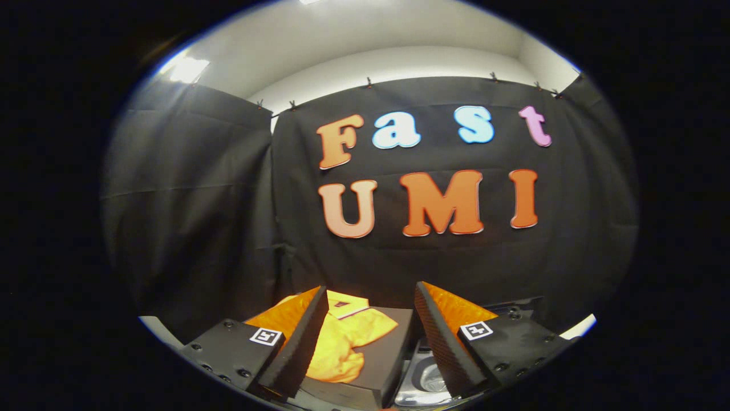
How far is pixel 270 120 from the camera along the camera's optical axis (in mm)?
989

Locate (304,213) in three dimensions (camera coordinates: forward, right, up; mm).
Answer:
(1085, -390, 0)

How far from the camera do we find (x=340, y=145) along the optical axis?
1008mm

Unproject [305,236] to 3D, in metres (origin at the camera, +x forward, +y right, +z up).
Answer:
(1.097, -0.393, -0.161)

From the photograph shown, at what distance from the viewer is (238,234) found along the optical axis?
745mm

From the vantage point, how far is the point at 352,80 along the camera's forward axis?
1.010 metres

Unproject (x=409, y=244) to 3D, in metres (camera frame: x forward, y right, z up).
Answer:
(0.876, 0.195, -0.170)

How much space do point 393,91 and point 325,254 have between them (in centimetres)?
122.2

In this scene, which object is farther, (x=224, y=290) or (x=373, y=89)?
(x=373, y=89)

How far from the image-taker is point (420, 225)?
2.791 ft

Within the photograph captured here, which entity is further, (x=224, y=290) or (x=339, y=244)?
(x=339, y=244)

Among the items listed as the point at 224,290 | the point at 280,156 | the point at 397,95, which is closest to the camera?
the point at 224,290

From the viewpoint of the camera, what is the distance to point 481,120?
2.438 ft

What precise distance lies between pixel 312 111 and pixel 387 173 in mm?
775

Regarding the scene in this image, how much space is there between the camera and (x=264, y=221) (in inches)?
35.93

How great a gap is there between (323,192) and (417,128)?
0.660 meters

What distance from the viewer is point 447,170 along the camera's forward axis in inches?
31.92

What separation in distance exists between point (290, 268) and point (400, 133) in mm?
1115

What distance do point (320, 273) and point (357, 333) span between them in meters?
0.811

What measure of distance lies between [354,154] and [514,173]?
850 millimetres

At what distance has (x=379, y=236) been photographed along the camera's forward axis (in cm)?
93.1

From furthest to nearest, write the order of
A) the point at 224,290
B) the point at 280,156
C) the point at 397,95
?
the point at 280,156 > the point at 397,95 > the point at 224,290

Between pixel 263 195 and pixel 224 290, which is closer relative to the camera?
pixel 224 290
